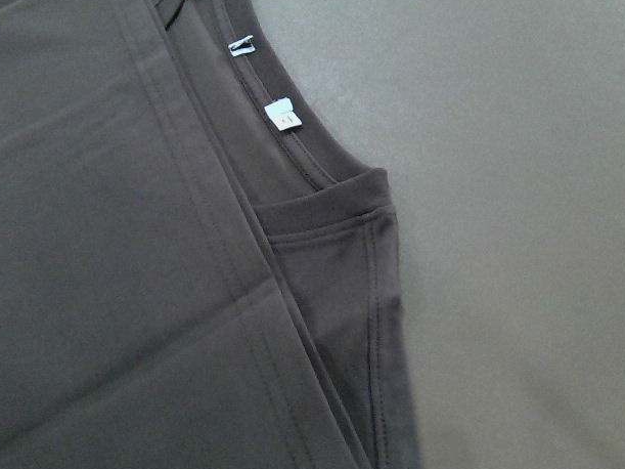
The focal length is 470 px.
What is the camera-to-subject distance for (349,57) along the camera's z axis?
249 mm

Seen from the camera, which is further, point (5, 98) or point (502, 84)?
point (5, 98)

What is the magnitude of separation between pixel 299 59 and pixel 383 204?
0.326ft

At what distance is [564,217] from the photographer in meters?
0.20

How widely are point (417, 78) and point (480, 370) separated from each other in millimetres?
142

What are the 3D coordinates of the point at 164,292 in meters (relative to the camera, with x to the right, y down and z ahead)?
(-0.067, 0.026, 0.213)

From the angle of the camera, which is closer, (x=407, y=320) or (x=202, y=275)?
(x=407, y=320)

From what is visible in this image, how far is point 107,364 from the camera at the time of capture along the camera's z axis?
204 mm

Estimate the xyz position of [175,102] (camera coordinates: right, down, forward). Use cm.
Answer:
(-7.4, -7.1, 25.5)

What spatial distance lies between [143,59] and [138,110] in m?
0.04

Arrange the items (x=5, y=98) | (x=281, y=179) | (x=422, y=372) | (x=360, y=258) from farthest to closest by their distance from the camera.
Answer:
(x=5, y=98) > (x=281, y=179) > (x=360, y=258) > (x=422, y=372)

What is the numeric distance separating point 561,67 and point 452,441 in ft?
0.59

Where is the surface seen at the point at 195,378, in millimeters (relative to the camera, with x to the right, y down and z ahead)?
(-48, 60, 196)

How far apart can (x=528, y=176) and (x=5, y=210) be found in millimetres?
258

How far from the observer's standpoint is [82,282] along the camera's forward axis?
222 millimetres

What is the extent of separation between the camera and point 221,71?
0.847ft

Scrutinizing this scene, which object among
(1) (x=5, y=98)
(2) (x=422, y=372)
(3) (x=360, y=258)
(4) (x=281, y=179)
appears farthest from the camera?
(1) (x=5, y=98)

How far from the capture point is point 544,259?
0.637 feet

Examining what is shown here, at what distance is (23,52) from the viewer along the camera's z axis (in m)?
0.29

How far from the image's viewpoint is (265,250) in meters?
0.21

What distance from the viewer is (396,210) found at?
0.699 feet

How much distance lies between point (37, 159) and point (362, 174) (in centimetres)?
17.6

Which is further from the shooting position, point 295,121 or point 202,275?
point 295,121
